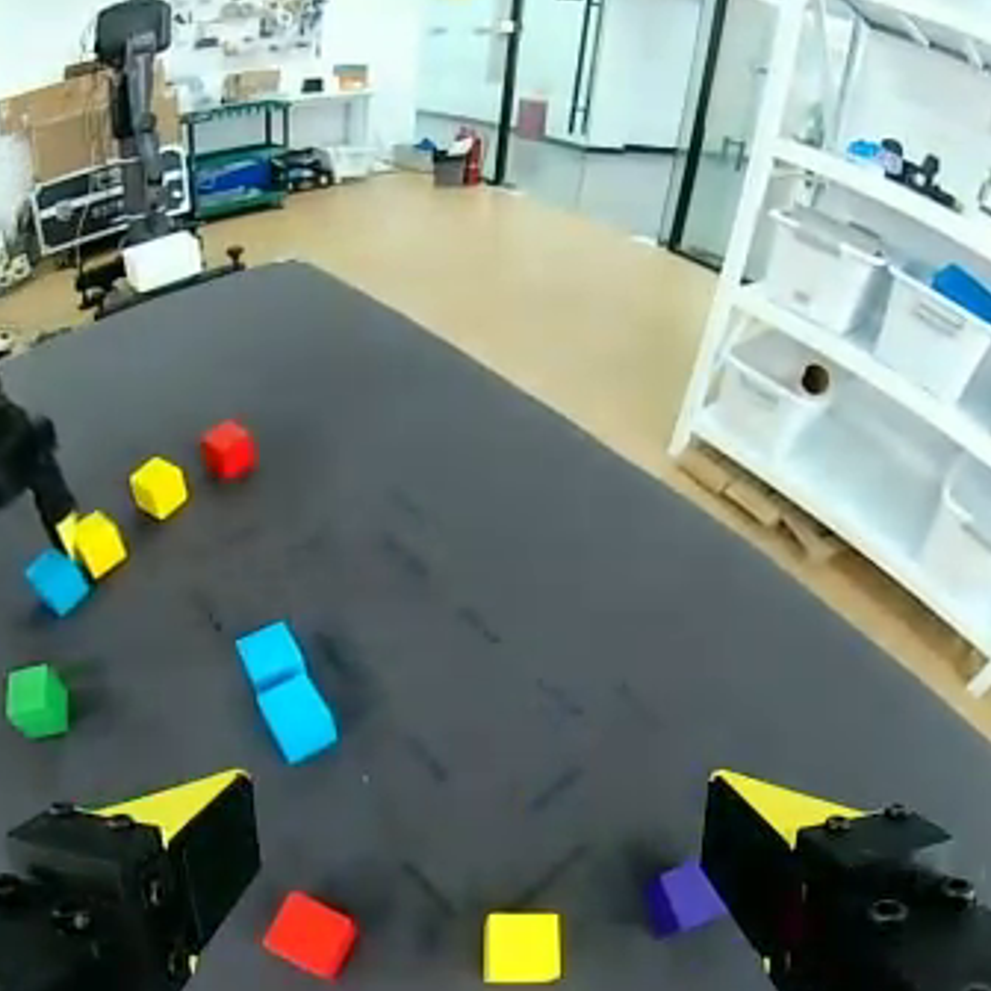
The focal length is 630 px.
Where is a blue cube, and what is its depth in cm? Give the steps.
Location: (296, 715)
Endpoints: (280, 681), (316, 753)
Apparent span = √((316 - 280)² + (753 - 681)²) = 80 px
Real span ≈ 4.1 cm
Distance from the camera = focal length × real span / apparent span = 630 × 4.1 / 80 = 32.3 cm
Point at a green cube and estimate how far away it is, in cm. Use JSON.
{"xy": [33, 688], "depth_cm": 27.9}
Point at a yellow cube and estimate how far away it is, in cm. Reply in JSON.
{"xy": [520, 939], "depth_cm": 23.3}
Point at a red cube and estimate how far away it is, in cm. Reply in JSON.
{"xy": [311, 936], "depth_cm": 22.3}
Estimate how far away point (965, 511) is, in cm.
113.8
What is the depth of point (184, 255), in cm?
192.9
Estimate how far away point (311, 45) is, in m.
2.675
